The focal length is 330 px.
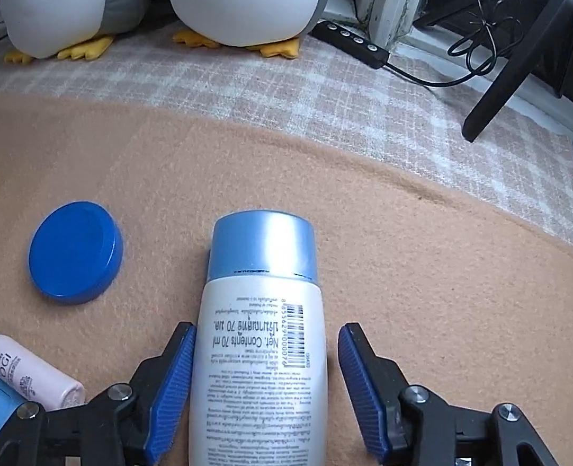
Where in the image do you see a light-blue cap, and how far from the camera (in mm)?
(263, 246), 118 mm

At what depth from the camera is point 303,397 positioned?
0.094m

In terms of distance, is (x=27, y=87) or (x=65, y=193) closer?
(x=65, y=193)

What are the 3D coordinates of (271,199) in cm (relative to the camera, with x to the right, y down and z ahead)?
(-0.7, -1.7, 16.4)

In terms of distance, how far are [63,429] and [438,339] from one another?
152 millimetres

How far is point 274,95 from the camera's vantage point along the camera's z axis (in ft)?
0.673

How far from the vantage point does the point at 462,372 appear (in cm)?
13.1

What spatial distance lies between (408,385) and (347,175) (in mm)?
122

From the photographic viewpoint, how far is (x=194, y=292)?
0.137 meters

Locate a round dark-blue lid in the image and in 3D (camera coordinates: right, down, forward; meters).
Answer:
(74,251), at (-0.096, 0.007, 0.126)

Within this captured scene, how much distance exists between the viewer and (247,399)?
0.295 ft

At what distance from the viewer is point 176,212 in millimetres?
155

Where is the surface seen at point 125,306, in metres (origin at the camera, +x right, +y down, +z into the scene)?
(-0.072, 0.032, 0.130)

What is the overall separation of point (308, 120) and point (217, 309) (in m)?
0.136

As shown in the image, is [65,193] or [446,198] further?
[446,198]

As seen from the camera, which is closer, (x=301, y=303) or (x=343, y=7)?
(x=301, y=303)

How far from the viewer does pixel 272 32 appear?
0.207 m

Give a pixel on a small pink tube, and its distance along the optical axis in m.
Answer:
(25,367), 0.094 m

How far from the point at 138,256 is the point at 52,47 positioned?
0.242 m

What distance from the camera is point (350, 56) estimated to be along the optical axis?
242 mm
